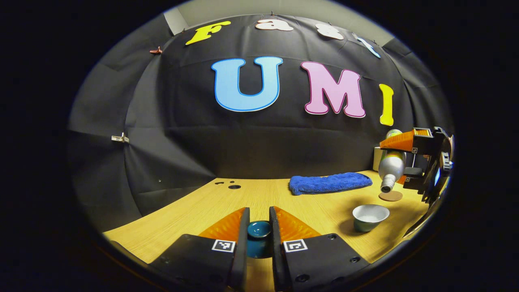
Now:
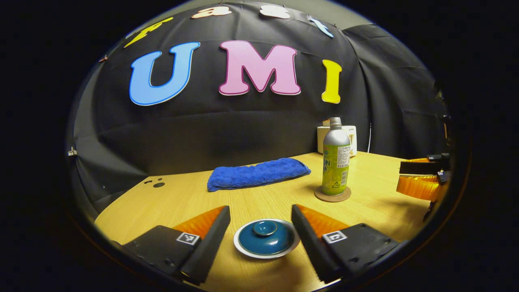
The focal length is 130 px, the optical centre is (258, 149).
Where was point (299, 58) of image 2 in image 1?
[362, 82]
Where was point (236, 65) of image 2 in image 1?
[318, 87]
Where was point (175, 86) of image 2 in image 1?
[266, 98]
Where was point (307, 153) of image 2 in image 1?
[364, 171]
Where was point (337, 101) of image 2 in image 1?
[391, 124]
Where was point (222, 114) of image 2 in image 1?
[306, 129]
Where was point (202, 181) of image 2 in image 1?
[281, 187]
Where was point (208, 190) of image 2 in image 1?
[293, 193]
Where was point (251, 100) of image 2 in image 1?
[329, 120]
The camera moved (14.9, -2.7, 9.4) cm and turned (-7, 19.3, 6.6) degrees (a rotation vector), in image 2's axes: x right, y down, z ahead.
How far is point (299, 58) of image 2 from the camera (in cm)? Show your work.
In image 1: (362, 82)
Lens distortion: too large to triangulate
Depth by eye ≈ 46.9 cm
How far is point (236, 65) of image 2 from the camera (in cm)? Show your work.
In image 1: (318, 87)
Lens distortion: too large to triangulate
Depth by eye ≈ 41.4 cm
